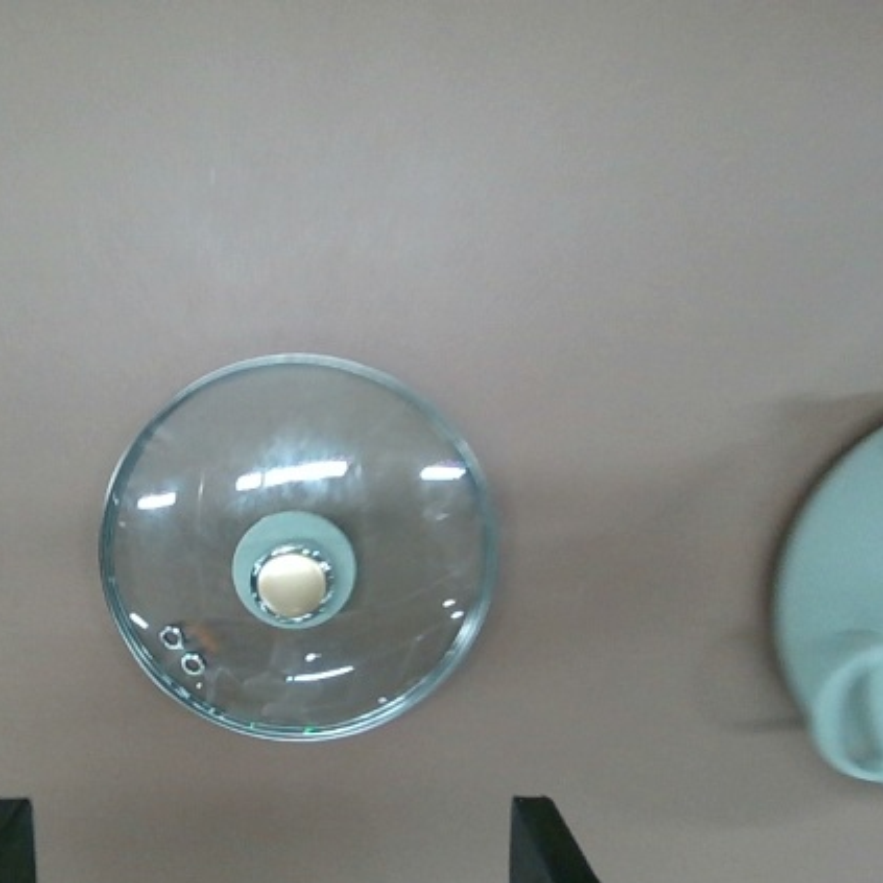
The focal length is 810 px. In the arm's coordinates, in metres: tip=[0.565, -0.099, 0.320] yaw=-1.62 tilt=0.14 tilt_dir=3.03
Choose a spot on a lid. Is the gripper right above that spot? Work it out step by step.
Lid: pixel (299, 522)
Going straight down, the gripper lands at: (312, 492)
Gap right in the picture ≈ -0.007 m
Gap up in the picture ≈ -0.016 m
Picture right, in the arm's axes = (cos(yaw), sin(yaw)) = (cos(-1.62), sin(-1.62)) = (-0.049, -0.999)
Picture up, in the arm's axes = (-sin(yaw), cos(yaw)) = (0.999, -0.049)
Move = gap right × picture right + gap up × picture up = -0.007 × (-0.049, -0.999) + (-0.016) × (0.999, -0.049) = (-0.016, 0.008) m
Target = tip + move = (0.565, -0.099) + (-0.016, 0.008) = (0.549, -0.091) m
Distance to move = √((-0.016)² + 0.008²) = 0.018 m
Lined up (within 0.02 m)? 0.018 < 0.02, so yes
